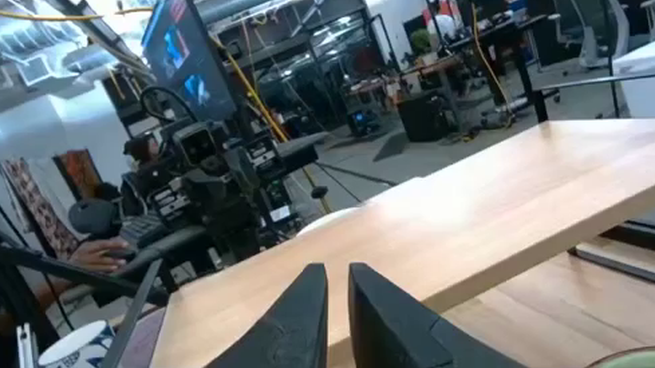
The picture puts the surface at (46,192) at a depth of 3684 mm.
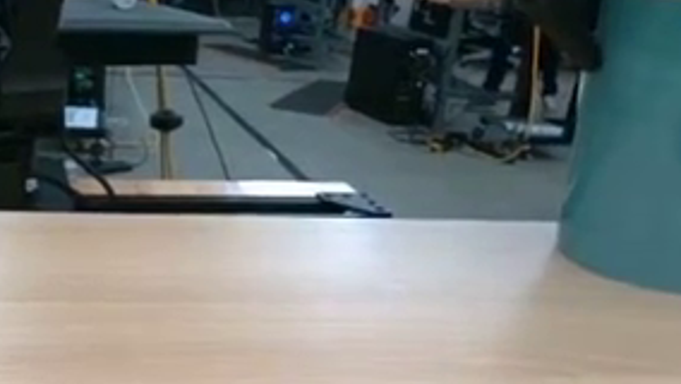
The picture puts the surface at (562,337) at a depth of 305 mm.
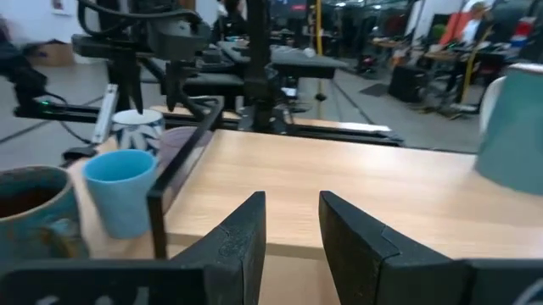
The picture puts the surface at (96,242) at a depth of 363 mm.
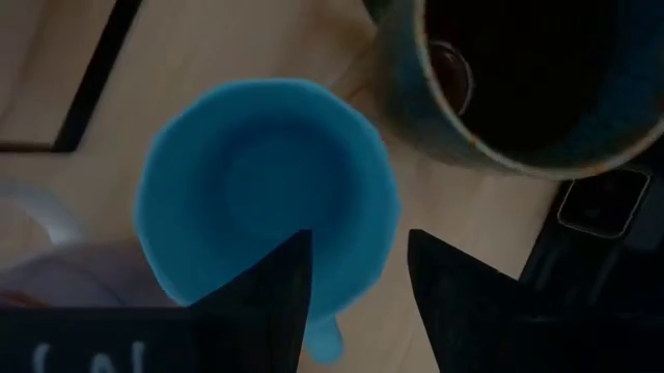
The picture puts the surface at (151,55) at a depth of 204 mm.
